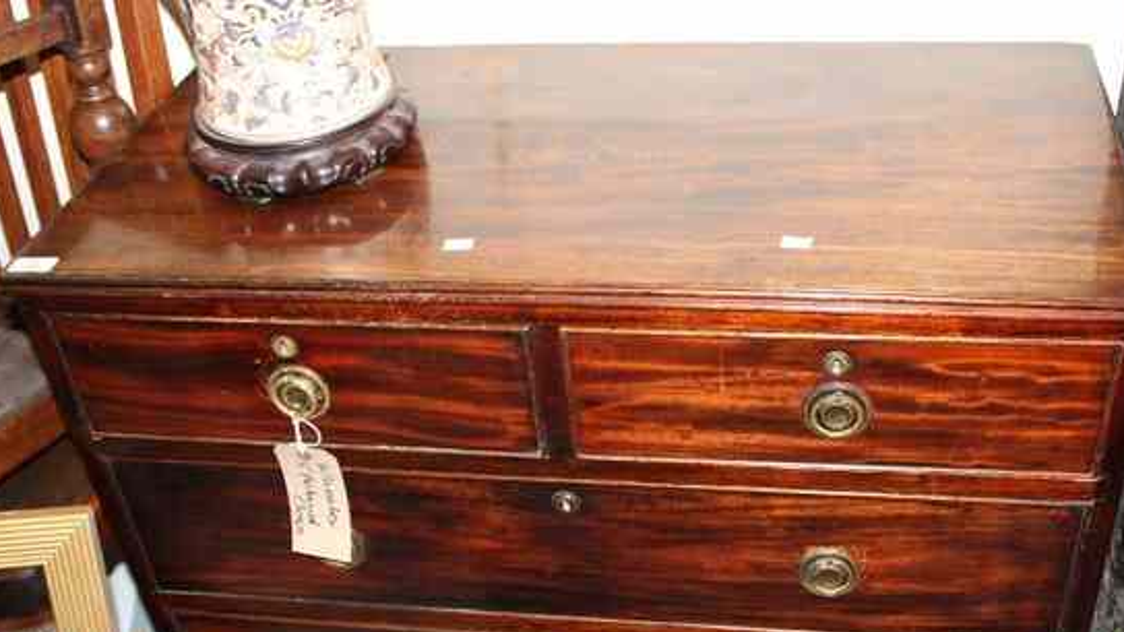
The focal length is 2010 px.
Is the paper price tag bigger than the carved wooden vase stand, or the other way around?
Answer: the carved wooden vase stand
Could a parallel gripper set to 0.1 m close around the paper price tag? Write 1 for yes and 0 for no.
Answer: 1
